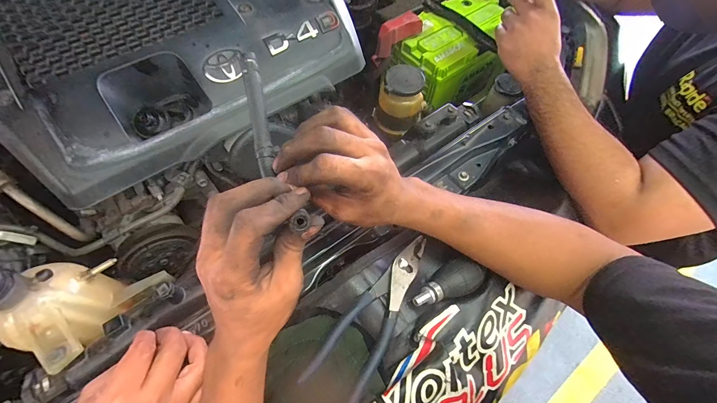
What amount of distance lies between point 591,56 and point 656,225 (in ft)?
1.33

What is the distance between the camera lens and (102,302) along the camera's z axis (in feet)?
1.28

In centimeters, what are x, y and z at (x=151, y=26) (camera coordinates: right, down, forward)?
(-29.9, -25.4, 43.7)

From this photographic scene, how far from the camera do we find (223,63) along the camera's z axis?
45.0 cm

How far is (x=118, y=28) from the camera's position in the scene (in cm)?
42.7

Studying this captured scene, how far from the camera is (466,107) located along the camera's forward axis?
518 mm

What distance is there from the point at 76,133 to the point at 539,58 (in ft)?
2.14

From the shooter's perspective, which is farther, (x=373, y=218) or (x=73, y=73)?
(x=73, y=73)

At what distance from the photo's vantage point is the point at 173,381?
0.903 ft

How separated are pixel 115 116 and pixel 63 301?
24.0cm

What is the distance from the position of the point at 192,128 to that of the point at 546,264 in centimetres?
49.2

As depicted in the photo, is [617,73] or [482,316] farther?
[617,73]

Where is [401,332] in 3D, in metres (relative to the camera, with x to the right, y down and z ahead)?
(0.047, 0.141, 0.325)

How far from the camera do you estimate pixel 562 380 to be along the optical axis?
4.217 ft

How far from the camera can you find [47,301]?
13.36 inches

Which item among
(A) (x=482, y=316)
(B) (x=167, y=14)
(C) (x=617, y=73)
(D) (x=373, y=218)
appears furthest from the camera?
(C) (x=617, y=73)

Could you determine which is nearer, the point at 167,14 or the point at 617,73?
the point at 167,14

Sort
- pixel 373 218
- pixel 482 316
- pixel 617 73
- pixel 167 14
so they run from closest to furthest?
pixel 373 218, pixel 482 316, pixel 167 14, pixel 617 73

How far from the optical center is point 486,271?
1.170ft

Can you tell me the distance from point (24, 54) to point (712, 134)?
0.86 metres

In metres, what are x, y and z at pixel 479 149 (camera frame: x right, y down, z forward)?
(0.187, -0.080, 0.465)

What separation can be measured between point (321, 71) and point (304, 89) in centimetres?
4.2

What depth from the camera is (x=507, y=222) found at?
0.33 m
